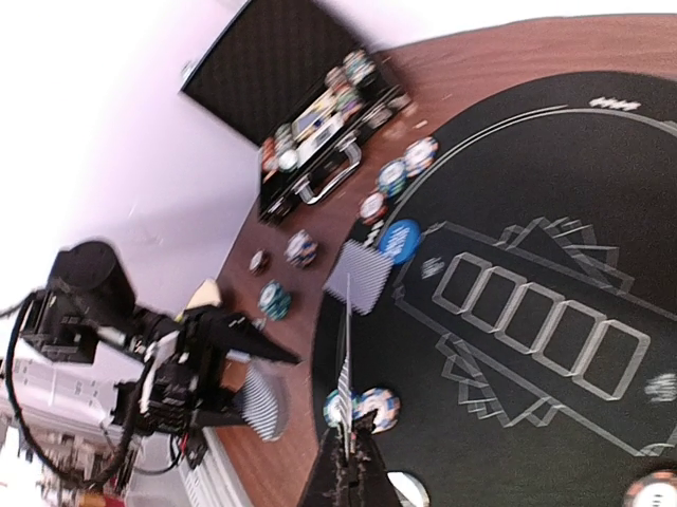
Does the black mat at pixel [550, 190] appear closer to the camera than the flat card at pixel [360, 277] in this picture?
yes
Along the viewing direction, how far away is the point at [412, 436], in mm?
267 millimetres
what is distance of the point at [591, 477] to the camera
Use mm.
156 millimetres
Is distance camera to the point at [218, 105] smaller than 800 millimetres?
yes
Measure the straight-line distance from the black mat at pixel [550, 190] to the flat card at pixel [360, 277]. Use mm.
214 millimetres
